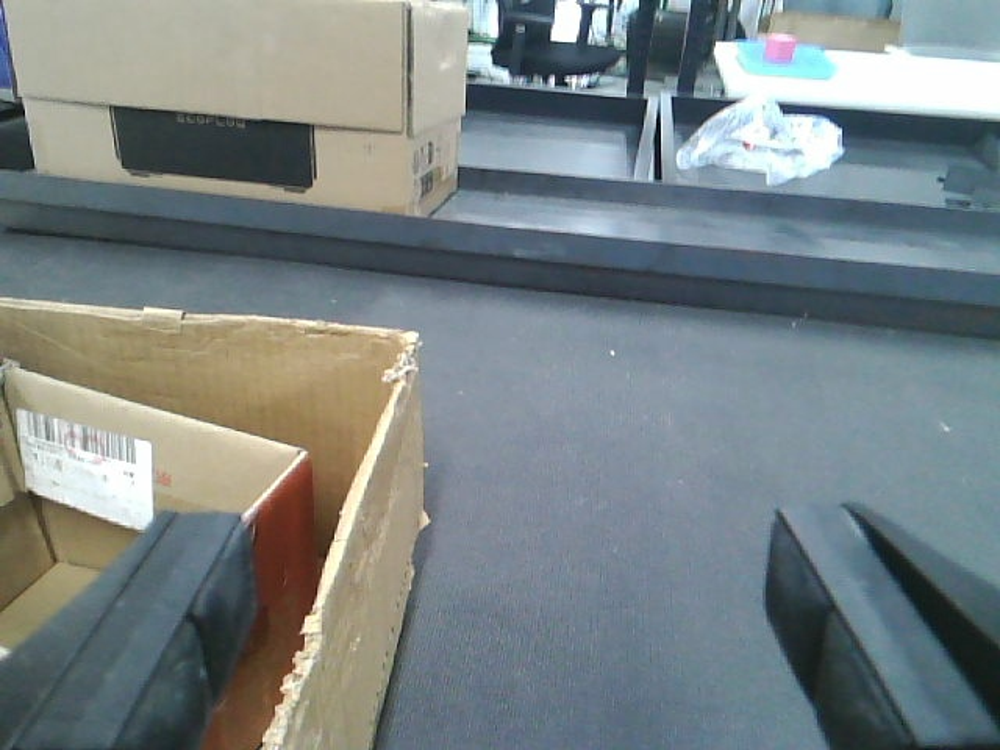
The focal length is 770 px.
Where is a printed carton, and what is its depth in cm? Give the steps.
Pixel: (236, 64)
Opposite edges: (25, 107), (464, 107)
Apparent span = 464 − 25 = 439 px
Actual span ≈ 50.4 cm
Depth = focal length × actual span / apparent span = 770 × 50.4 / 439 = 88.4 cm
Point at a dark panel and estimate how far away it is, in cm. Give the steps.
Pixel: (211, 149)
Opposite edges: (115, 139), (314, 157)
Apparent span = √((314 − 115)² + (157 − 139)²) = 200 px
Actual span ≈ 23.3 cm
Depth = focal length × actual span / apparent span = 770 × 23.3 / 200 = 89.7 cm
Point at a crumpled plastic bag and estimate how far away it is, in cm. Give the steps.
Pixel: (758, 139)
Opposite edges: (697, 128), (841, 156)
Apparent span = √((841 − 697)² + (156 − 128)²) = 147 px
Actual span ≈ 25.8 cm
Depth = focal length × actual span / apparent span = 770 × 25.8 / 147 = 135.1 cm
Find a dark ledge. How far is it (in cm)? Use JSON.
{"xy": [703, 258], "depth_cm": 81.6}
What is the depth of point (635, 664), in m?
0.468
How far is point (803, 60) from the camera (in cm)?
211.8
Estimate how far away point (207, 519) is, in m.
0.103
